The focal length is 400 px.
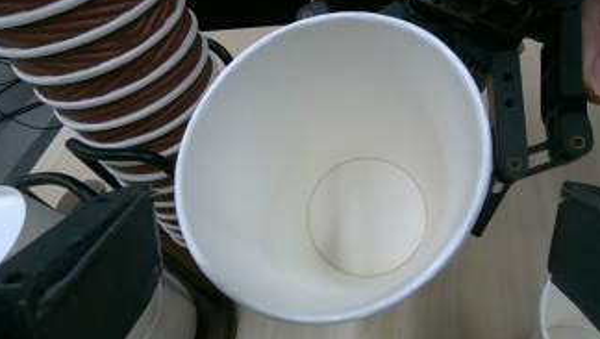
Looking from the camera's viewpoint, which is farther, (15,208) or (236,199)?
(15,208)

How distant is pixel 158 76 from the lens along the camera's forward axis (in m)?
0.190

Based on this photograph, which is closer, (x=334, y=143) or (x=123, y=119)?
(x=334, y=143)

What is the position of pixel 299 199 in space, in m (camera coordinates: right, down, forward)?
(0.000, 0.011, 0.157)

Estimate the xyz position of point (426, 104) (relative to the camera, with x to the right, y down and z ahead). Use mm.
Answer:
(39, -20, 122)

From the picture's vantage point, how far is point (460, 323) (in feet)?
0.778

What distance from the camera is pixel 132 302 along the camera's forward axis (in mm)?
77

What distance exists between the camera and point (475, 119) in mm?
100

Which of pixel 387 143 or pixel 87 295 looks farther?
pixel 387 143

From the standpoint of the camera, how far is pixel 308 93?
13.9 cm

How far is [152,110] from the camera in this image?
0.646 ft

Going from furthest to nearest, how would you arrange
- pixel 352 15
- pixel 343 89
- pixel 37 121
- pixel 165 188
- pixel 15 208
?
pixel 37 121 → pixel 165 188 → pixel 15 208 → pixel 343 89 → pixel 352 15

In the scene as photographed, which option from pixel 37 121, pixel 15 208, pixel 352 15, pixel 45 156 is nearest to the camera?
pixel 352 15

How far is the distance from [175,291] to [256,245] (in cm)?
14.0

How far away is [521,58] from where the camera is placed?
1.159ft

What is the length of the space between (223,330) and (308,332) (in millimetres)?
55

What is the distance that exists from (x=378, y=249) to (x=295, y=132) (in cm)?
5.5

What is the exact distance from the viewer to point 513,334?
227mm

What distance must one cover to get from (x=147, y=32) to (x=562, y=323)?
0.266 m

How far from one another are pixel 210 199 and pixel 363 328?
0.166 metres

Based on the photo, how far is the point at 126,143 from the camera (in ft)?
0.680

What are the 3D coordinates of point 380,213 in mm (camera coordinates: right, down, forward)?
(31, 17, 155)

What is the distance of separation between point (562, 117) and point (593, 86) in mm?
15
